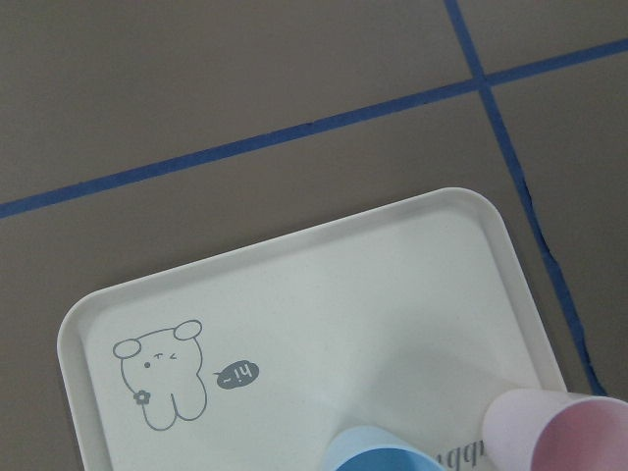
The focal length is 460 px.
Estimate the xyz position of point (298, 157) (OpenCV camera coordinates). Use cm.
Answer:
(-1.1, -5.8, 33.0)

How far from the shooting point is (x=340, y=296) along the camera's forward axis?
1.034 feet

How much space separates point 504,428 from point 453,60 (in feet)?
0.85

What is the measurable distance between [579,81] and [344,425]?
0.31 metres

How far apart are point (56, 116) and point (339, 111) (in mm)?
204

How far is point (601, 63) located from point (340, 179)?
0.22m

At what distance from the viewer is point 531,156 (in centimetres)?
33.7

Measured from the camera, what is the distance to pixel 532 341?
0.31 meters

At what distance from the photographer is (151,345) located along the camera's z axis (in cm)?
30.6

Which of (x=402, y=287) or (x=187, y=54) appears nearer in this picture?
(x=402, y=287)

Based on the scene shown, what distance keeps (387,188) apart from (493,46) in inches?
5.57

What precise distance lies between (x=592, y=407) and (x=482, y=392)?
2.85 inches

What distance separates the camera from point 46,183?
1.052 feet

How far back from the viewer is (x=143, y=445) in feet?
0.97

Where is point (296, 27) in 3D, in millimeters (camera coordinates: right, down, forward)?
(-13, -159, 346)

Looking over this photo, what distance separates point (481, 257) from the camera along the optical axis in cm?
32.3

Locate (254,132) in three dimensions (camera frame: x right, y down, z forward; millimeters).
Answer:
(-44, -77, 332)

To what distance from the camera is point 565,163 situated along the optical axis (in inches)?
13.26

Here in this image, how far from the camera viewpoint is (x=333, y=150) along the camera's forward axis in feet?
1.09
